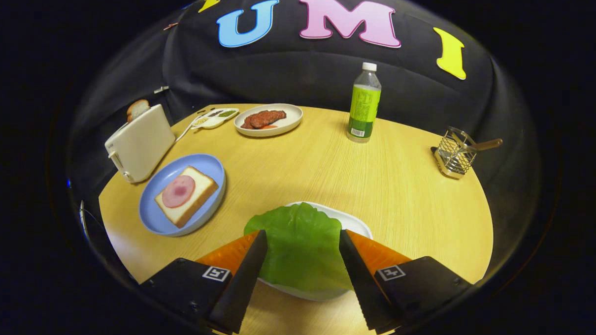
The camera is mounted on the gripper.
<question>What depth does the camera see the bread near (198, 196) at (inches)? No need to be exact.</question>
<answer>about 9 inches</answer>
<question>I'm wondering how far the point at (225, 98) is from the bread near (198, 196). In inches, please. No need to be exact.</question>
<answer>about 27 inches</answer>
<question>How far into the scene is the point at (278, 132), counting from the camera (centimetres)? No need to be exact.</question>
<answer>about 39 centimetres</answer>
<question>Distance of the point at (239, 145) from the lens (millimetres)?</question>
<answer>about 373 millimetres</answer>
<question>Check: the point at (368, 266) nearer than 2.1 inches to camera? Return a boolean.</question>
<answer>false</answer>
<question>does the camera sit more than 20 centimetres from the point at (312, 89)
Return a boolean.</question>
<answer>true</answer>
